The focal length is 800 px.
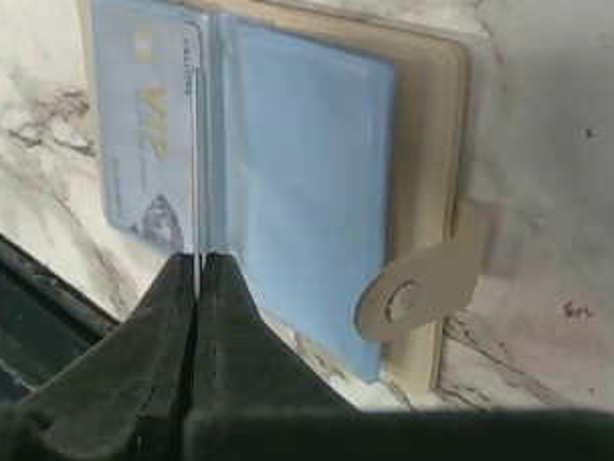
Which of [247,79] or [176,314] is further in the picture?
[247,79]

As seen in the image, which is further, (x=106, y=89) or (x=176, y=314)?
(x=106, y=89)

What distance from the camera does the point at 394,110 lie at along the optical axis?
191mm

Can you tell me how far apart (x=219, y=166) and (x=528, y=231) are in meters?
0.102

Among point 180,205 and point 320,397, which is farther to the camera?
point 180,205

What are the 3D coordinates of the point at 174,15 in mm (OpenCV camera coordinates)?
(-41, -67, 240)

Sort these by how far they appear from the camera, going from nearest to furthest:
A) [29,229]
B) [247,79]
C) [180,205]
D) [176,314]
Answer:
1. [176,314]
2. [247,79]
3. [180,205]
4. [29,229]

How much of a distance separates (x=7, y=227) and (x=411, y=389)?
0.831ft

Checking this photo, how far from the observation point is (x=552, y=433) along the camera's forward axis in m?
0.035

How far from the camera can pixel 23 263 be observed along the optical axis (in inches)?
16.40

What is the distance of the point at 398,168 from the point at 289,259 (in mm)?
54

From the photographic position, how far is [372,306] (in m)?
0.196

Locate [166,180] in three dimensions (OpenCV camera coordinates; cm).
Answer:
(-4.9, -1.7, 27.2)

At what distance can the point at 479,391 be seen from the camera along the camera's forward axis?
0.740ft

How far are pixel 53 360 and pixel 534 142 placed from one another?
31.3 centimetres

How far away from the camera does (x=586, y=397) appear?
203 mm

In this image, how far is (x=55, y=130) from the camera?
0.333 m

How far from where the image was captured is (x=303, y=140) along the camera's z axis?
8.65 inches

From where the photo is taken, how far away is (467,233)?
20.4 centimetres

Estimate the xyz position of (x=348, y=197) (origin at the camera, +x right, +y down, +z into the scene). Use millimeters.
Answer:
(11, -9, 213)

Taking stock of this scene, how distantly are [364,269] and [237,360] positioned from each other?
0.126 metres

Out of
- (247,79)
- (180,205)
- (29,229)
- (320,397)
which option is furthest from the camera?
(29,229)

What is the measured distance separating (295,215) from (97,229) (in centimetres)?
13.5
